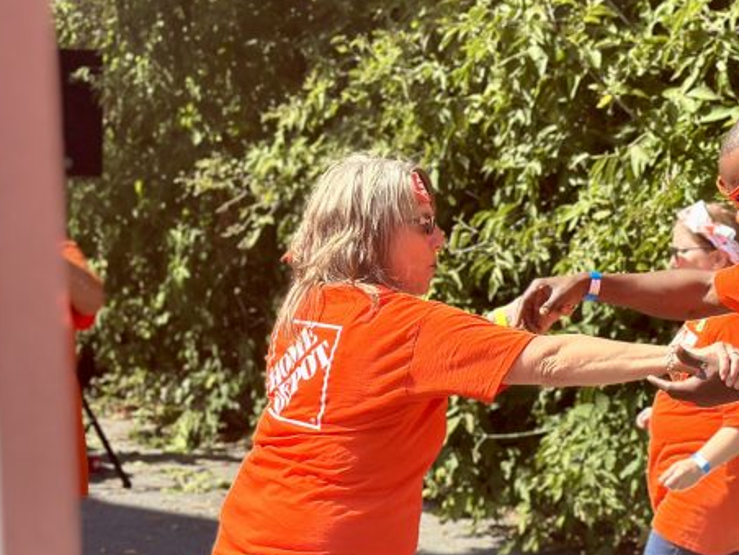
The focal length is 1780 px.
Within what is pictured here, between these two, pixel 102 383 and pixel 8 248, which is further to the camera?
pixel 102 383

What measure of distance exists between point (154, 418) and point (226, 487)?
8.88 ft

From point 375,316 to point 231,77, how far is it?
8335 mm

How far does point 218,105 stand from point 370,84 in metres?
2.24

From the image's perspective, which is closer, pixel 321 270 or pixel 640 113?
pixel 321 270

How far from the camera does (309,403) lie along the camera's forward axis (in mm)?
3836

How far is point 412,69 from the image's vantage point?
9.57 metres

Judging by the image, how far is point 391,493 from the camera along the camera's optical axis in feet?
12.5

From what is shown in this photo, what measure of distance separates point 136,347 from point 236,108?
9.50ft

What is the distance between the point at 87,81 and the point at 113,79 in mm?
173

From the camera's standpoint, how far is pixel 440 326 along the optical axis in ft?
12.2

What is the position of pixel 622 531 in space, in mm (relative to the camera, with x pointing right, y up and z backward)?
(1245, -1250, -8690)

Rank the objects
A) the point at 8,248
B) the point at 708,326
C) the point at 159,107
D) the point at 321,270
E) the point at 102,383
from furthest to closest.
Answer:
the point at 102,383, the point at 159,107, the point at 708,326, the point at 321,270, the point at 8,248

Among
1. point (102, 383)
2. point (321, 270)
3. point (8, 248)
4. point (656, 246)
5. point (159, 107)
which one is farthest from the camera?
point (102, 383)

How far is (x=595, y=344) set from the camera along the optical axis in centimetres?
372

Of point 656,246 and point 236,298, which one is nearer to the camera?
point 656,246

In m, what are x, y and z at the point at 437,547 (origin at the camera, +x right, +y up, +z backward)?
(0.37, -1.46, -9.62)

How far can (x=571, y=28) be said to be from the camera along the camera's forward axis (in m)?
8.18

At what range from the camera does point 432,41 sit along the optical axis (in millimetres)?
9727

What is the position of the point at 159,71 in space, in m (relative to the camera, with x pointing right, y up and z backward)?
(-1.37, 1.35, -11.83)

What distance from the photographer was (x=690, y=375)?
3704 mm

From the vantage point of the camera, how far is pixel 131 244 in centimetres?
1348

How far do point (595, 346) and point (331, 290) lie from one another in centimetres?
59
